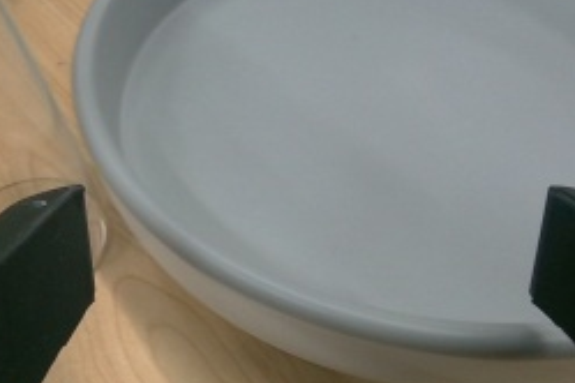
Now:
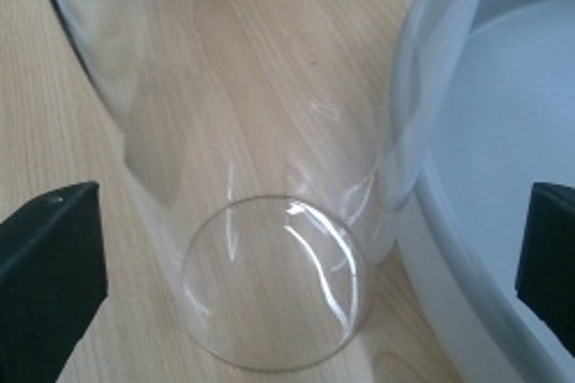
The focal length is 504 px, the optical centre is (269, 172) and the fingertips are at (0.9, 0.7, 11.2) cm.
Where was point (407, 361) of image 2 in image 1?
[143, 277]
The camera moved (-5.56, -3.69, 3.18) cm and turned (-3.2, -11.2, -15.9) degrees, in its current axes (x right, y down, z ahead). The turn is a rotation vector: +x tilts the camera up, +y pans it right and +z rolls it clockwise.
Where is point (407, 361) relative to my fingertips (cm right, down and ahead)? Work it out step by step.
Match in image 1: (143, 277)
Lens distortion: small
With the camera's turn undone = (143, 277) rotated by (3.2, 11.2, 15.9) degrees = (225, 222)
Parallax in x = 225 - 407 = -182 px
Pixels from centre = 225 - 269 = -44 px
Depth = (focal length × move right - pixels from centre × move ahead) / parallax = (504 × (-5.56) - (-44) × 3.18) / (-182) = (-2802.24 - (-139.92)) / (-182) = -2662.32 / (-182) = 14.6 cm
Right of the camera = (x - centre x) × depth / focal length = (407 - 269) × 14.6 / 504 = 4.0 cm
Down from the camera = (y - centre y) × depth / focal length = (361 - 172) × 14.6 / 504 = 5.5 cm
Offset = (right, down, depth) - fingertips = (4.0, 5.5, 14.6) - (0.9, 0.7, 11.2) = (3.1, 4.8, 3.4) cm
Is that point where the fingertips would close? no
